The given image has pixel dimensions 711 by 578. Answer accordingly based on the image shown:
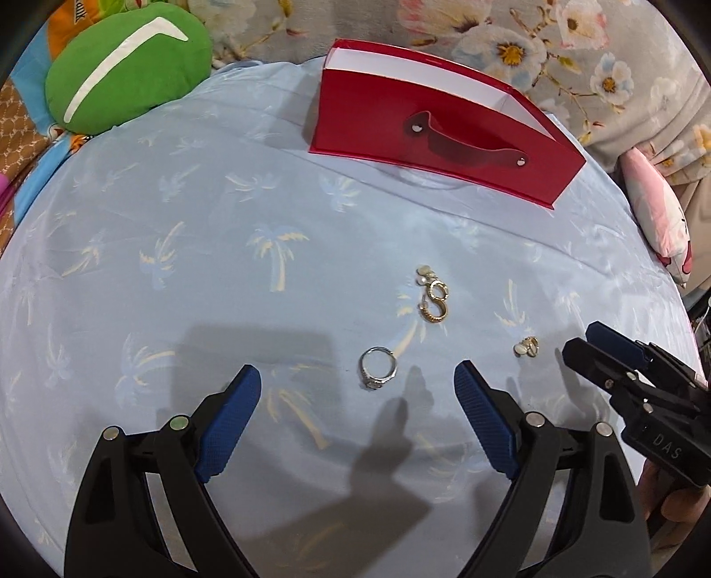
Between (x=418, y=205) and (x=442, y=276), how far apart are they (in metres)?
0.075

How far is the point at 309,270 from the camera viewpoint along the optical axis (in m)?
0.173

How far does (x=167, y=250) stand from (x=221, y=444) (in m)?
0.151

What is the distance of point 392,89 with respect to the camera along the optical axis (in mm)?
194

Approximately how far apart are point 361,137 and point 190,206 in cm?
17.2

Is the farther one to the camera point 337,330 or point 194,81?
point 194,81

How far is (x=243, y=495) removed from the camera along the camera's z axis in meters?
0.097

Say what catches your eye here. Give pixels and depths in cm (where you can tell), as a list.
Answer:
- small gold earring [527,347]: 16.7 cm
- pink pillow [657,222]
- green round cushion [129,66]
- blue cloth [177,222]: 17.7 cm
- silver ring [378,367]
- red box [439,133]

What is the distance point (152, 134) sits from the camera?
0.249m

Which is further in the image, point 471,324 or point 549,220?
point 549,220

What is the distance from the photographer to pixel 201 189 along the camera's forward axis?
0.655 feet

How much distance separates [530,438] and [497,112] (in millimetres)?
272

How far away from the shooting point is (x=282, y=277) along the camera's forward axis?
0.167 meters

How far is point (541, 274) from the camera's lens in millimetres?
213

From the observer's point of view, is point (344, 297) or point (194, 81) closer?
point (344, 297)

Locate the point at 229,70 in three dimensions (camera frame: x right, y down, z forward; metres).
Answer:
(-0.268, -0.465, 0.395)

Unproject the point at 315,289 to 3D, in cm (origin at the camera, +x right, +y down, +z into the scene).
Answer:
(-2.4, 0.1, 16.6)

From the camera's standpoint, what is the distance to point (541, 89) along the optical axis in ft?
1.361
